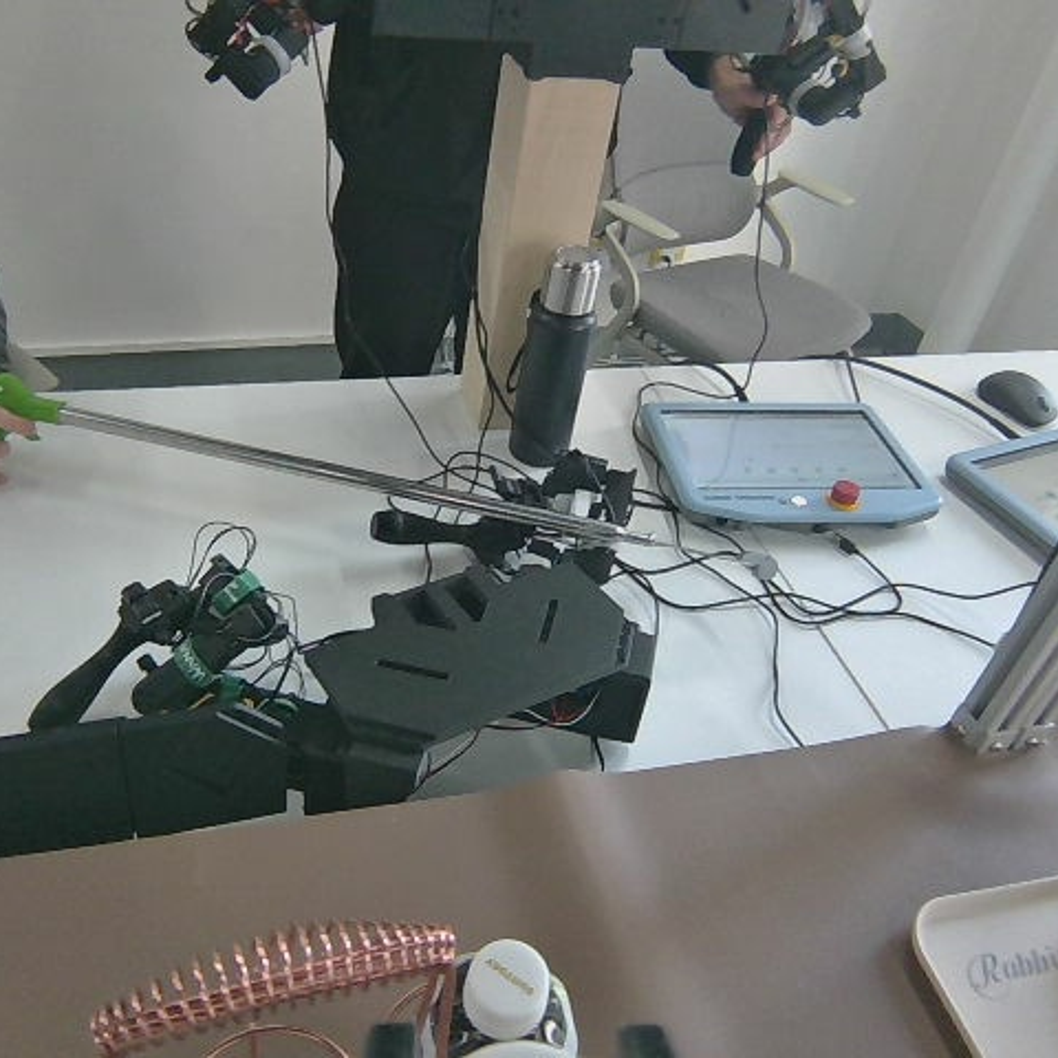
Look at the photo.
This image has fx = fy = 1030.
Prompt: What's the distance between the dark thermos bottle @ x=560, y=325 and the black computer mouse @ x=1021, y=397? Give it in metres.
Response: 0.668

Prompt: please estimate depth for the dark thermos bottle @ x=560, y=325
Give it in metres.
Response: 1.035

